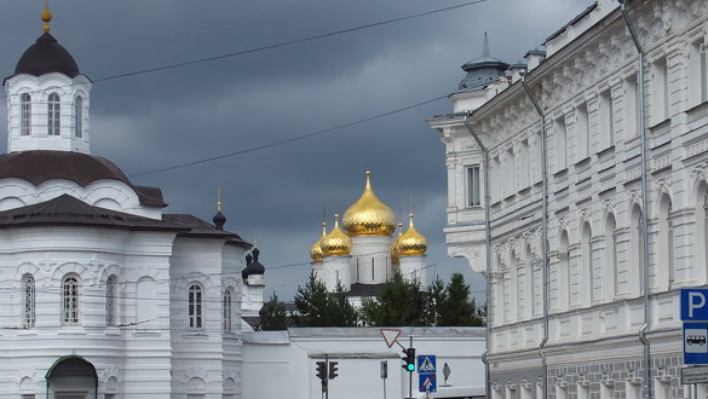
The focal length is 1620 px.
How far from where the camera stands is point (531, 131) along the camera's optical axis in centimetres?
4608

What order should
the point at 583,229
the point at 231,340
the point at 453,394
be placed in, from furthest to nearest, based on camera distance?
the point at 231,340 → the point at 453,394 → the point at 583,229

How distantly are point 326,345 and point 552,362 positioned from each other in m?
35.6

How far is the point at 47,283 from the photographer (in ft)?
221

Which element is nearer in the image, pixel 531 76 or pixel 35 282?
pixel 531 76

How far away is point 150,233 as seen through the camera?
70.6m

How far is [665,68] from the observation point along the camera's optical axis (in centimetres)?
3570

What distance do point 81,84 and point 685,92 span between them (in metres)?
47.8

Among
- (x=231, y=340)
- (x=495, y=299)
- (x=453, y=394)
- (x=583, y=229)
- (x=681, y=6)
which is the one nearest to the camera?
(x=681, y=6)

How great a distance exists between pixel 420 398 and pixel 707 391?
96.0 feet

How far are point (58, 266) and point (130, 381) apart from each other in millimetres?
6024

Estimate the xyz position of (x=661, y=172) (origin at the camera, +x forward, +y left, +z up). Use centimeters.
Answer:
(3562, -680, 60)

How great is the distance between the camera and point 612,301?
38690mm

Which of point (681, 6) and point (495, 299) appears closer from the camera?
point (681, 6)

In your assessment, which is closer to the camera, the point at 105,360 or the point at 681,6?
the point at 681,6

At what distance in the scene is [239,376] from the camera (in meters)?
76.0

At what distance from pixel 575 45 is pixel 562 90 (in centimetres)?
278

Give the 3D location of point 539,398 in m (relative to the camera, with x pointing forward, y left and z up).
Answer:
(45.02, -5.17, -5.56)

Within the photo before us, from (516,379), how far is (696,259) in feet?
47.1

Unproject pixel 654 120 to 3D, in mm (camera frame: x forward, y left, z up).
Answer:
(36070, -6718, 1774)

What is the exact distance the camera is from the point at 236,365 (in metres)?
75.9

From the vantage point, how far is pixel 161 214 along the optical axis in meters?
76.6

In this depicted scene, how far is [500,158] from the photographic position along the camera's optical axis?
4955 centimetres
